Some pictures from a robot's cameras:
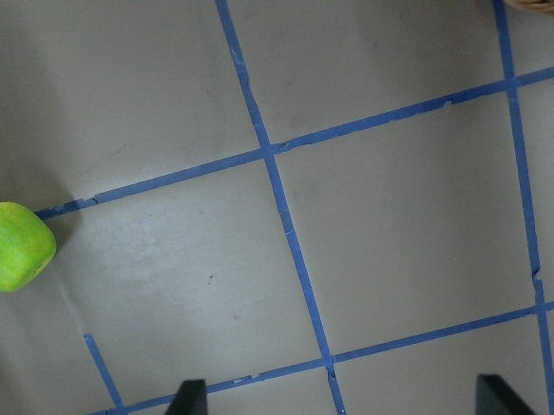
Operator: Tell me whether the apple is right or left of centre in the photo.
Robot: left
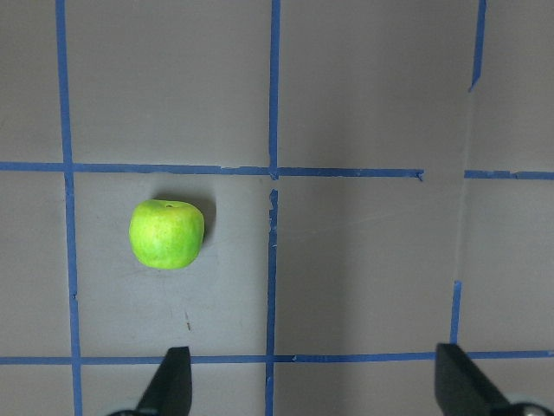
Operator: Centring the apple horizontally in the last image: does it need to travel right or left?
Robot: right
